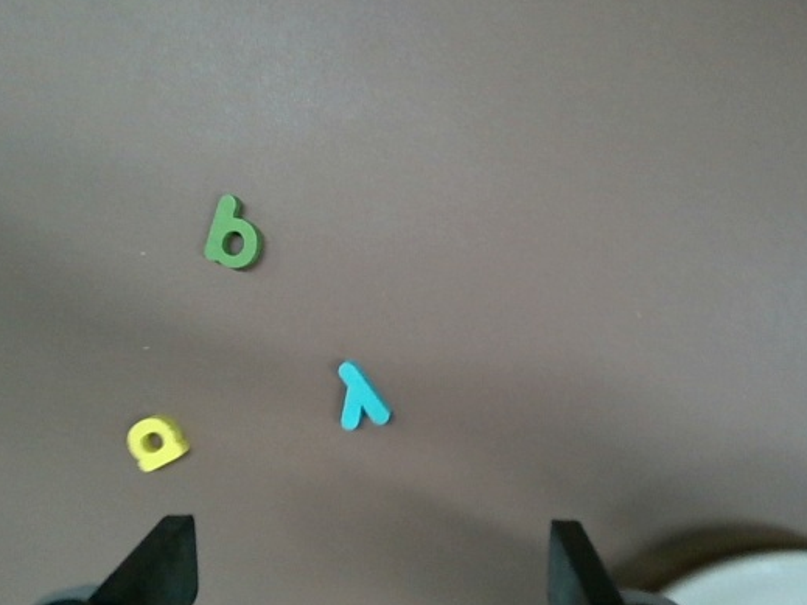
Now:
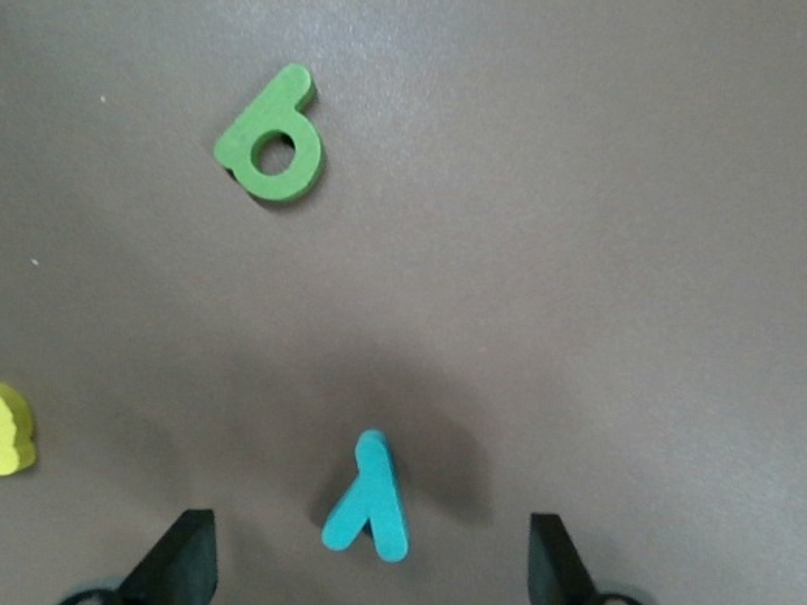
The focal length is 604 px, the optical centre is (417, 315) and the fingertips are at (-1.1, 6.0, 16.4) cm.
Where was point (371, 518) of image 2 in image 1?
[363, 405]
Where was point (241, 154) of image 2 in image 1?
[218, 250]
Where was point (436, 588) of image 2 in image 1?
[417, 431]
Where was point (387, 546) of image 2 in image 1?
[377, 416]
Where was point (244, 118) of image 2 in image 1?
[212, 232]
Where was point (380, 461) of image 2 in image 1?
[353, 374]
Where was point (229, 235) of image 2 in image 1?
[231, 293]
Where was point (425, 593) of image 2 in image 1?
[416, 439]
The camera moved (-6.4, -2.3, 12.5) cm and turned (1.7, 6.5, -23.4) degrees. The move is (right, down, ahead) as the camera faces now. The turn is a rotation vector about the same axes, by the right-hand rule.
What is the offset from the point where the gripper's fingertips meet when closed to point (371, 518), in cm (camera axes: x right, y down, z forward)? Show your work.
Match in image 1: (363, 405)
Lens distortion: small
Corrected for the turn = (363, 405) rotated by (-1.7, -6.5, 23.4) degrees = (258, 381)
Shift in y = 381 − 518 = -137 px
Pixels from centre = 381 − 315 = 66 px
Depth = (focal length × move down − pixels from centre × move ahead) ÷ shift = (604 × (-2.3) − 66 × 12.5) ÷ (-137) = (-1389.2 − 825) ÷ (-137) = -2214.2 ÷ (-137) = 16.2 cm
Right of the camera = (x − centre x) × depth ÷ focal length = (371 − 417) × 16.2 ÷ 604 = -1.2 cm
Down from the camera = (y − centre y) × depth ÷ focal length = (518 − 315) × 16.2 ÷ 604 = 5.4 cm
Offset = (right, down, depth) − fingertips = (-1.2, 5.4, 16.2) − (-1.1, 6.0, 16.4) = (-0.1, -0.6, -0.2) cm
Between the fingers? yes
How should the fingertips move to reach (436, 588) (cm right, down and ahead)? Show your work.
Match in image 1: (417, 431)
Lens distortion: small
Corrected for the turn = (417, 431) rotated by (-1.7, -6.5, 23.4) degrees = (299, 427)
Shift in y = 427 − 588 = -161 px
Pixels from centre = 427 − 315 = 112 px
Depth = (focal length × move down − pixels from centre × move ahead) ÷ shift = (604 × (-2.3) − 112 × 12.5) ÷ (-161) = (-1389.2 − 1400) ÷ (-161) = -2789.2 ÷ (-161) = 17.3 cm
Right of the camera = (x − centre x) × depth ÷ focal length = (436 − 417) × 17.3 ÷ 604 = 0.5 cm
Down from the camera = (y − centre y) × depth ÷ focal length = (588 − 315) × 17.3 ÷ 604 = 7.8 cm
Offset = (right, down, depth) − fingertips = (0.5, 7.8, 17.3) − (-1.1, 6.0, 16.4) = (1.6, 1.8, 0.9) cm
Between the fingers? no
